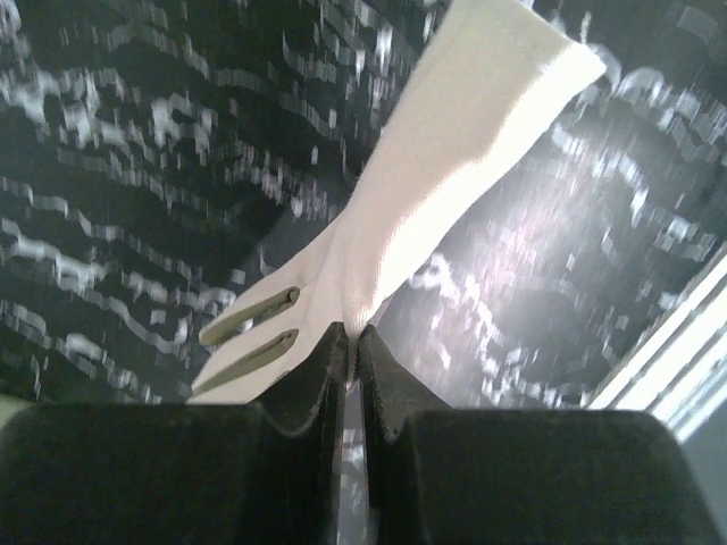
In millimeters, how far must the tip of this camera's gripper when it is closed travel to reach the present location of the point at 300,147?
187

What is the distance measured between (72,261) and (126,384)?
103mm

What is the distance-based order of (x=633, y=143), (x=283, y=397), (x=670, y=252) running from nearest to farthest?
1. (x=283, y=397)
2. (x=633, y=143)
3. (x=670, y=252)

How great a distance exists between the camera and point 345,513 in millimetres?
389

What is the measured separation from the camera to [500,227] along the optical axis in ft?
1.047

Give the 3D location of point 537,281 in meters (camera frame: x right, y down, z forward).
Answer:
(0.137, 0.003, 0.332)

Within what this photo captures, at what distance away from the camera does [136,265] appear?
1.048 ft

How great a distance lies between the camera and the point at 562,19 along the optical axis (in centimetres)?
28.1

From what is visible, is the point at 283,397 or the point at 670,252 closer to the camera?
the point at 283,397

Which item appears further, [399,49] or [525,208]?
[525,208]

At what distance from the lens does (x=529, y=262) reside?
327 mm

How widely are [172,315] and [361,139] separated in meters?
0.189

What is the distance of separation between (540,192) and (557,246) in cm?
4.3

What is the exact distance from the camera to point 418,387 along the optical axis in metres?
0.090

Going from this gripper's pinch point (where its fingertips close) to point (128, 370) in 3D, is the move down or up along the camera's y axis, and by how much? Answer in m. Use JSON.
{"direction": "down", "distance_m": 0.054}

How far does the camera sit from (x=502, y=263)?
32.7 cm

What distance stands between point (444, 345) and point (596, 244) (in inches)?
5.29

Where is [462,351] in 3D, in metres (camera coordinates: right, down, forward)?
(0.084, 0.058, 0.346)

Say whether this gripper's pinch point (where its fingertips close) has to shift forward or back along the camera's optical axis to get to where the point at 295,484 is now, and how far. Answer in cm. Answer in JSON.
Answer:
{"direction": "back", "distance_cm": 9.6}

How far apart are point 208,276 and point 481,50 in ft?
0.794

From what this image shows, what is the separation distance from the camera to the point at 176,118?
0.958 feet

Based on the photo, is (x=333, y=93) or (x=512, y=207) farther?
(x=512, y=207)

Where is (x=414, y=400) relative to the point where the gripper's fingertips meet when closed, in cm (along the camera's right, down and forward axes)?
(1.2, 0.4, -6.7)

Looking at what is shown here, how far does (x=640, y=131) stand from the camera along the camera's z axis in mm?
303

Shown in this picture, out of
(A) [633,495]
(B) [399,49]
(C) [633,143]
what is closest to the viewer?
(A) [633,495]

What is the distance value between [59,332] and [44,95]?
0.167 meters

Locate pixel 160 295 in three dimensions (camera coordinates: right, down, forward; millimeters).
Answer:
(-143, 14, 327)
